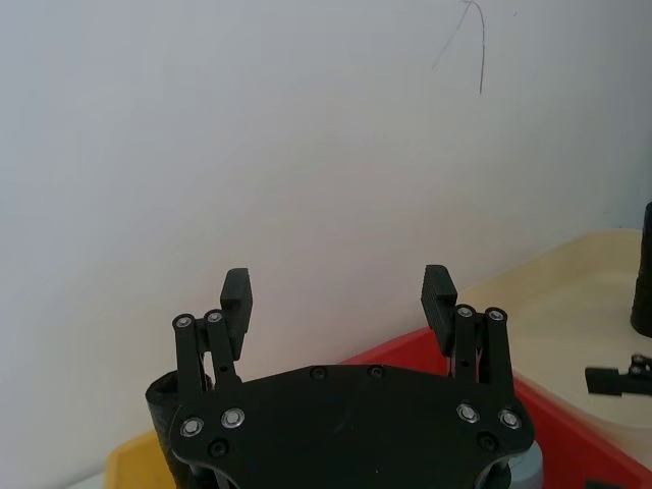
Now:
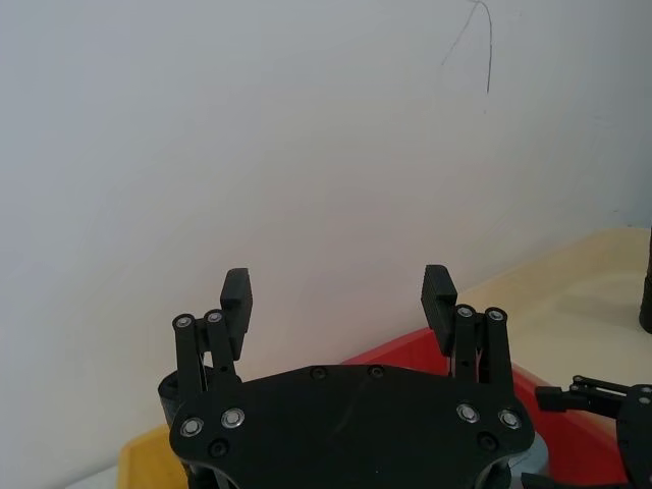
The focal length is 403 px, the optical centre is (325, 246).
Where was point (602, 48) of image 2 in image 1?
[594, 50]
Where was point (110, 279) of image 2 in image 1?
[97, 281]
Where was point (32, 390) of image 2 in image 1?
[16, 395]
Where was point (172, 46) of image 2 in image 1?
[161, 43]
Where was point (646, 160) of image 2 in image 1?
[637, 162]
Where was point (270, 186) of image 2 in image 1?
[261, 187]
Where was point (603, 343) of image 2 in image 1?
[596, 345]
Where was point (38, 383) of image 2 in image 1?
[22, 388]
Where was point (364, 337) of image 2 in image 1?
[357, 339]
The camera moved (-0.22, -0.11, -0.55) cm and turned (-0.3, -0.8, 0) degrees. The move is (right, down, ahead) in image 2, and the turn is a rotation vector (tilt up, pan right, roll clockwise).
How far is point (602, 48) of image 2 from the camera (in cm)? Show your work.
Same point in image 1: (594, 50)
Lens distortion: small
With the camera's turn undone = (594, 50) rotated by (0.3, 0.8, 0) degrees = (603, 46)
Disparity in y = 46 - 48 = -2 px, too small to triangulate
Depth ≈ 59.2 cm
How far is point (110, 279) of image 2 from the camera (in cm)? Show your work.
Same point in image 1: (97, 281)
Lens distortion: small
With the camera's turn undone = (97, 281) rotated by (0.3, 0.8, 0) degrees = (104, 279)
Disparity in x = 104 - 110 = -6 px, too small to triangulate
Depth ≈ 39.0 cm
